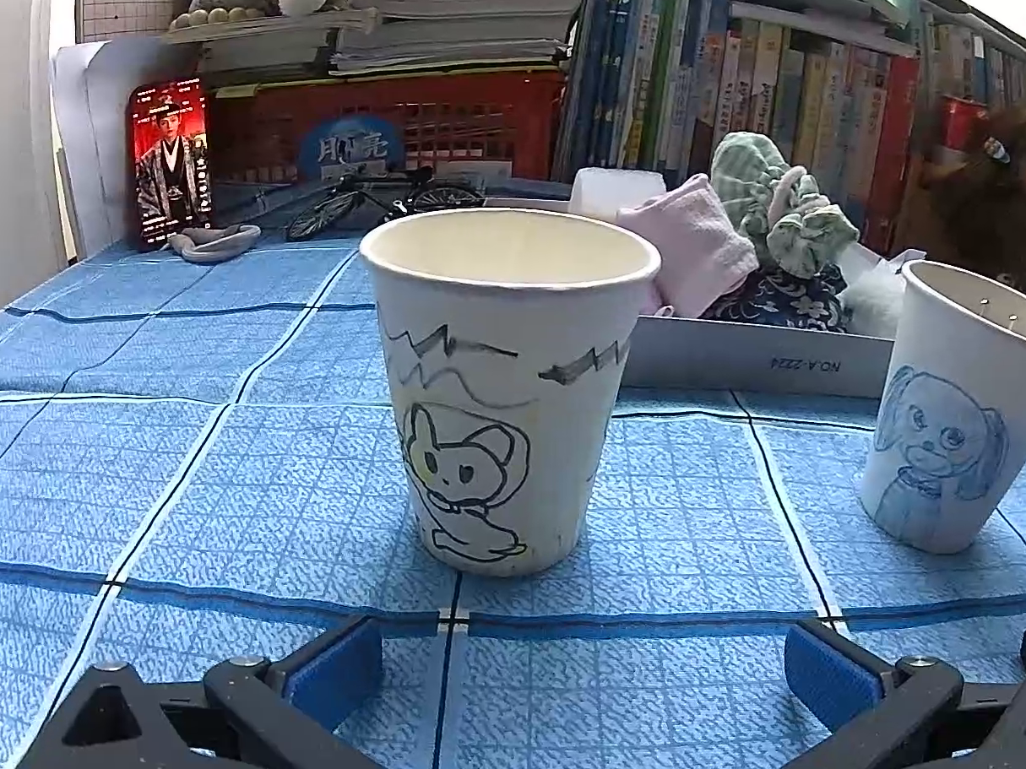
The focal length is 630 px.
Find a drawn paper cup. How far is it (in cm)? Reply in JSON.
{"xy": [498, 387], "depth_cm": 13.8}
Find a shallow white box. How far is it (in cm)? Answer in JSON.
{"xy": [751, 357], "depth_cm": 27.2}
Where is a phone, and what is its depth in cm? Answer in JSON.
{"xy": [169, 163], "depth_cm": 41.7}
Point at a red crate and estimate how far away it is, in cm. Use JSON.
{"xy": [464, 105], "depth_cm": 48.7}
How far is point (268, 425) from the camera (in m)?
0.223
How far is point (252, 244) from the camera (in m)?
0.396
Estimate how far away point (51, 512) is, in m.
0.167
